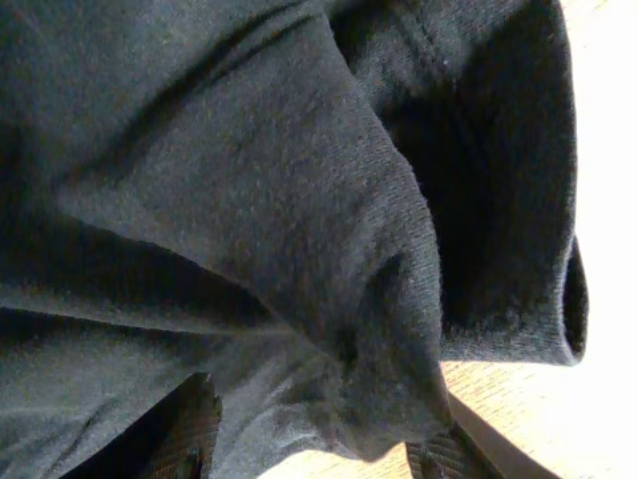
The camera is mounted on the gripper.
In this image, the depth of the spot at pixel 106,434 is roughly 126mm.
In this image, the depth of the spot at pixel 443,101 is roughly 101mm.
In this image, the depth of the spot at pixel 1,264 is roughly 101mm.
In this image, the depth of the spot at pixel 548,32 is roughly 92mm.
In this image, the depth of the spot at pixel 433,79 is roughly 99mm.
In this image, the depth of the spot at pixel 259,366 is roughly 120mm.
